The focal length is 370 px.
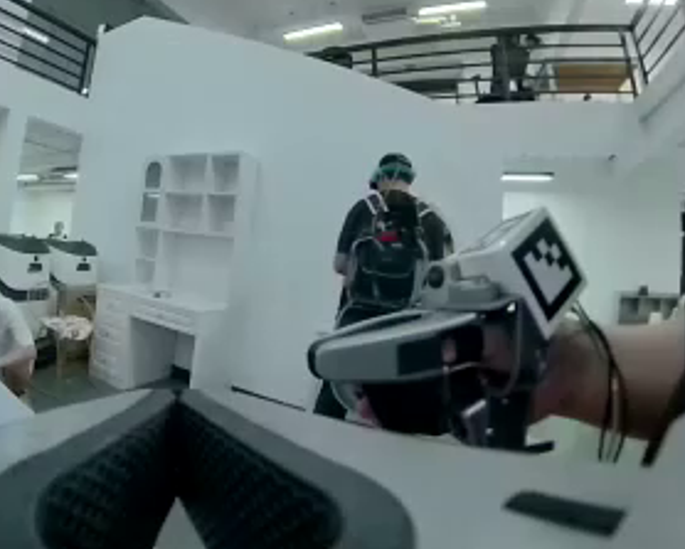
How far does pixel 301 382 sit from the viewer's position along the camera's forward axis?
8.775ft

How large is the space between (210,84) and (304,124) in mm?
949

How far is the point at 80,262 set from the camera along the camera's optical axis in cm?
268.0

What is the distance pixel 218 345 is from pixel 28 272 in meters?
1.533

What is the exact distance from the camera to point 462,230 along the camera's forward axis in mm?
2465

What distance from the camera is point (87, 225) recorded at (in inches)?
119.74

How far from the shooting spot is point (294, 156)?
2636mm

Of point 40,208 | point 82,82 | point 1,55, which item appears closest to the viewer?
point 1,55

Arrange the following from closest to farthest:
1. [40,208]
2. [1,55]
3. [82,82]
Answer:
1. [1,55]
2. [82,82]
3. [40,208]

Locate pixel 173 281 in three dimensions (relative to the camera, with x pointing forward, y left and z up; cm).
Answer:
(282.7, 133.6, -9.4)

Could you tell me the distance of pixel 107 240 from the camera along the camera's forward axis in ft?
9.787

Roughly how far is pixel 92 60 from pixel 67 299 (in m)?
2.961

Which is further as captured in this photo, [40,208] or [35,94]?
[40,208]

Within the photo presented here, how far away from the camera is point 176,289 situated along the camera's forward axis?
2.824 meters

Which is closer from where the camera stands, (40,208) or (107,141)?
(107,141)

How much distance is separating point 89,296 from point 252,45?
253.1 cm

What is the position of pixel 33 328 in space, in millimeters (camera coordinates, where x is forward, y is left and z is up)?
(2134, 2222, -526)

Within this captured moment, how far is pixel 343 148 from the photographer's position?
2573 mm

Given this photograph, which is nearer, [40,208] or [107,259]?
[107,259]

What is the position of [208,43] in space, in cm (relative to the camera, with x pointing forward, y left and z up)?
(271.8, 102.6, 203.9)

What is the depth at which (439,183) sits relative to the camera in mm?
2482

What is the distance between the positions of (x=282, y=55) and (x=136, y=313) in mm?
2286

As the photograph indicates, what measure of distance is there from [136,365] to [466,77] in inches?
174.72
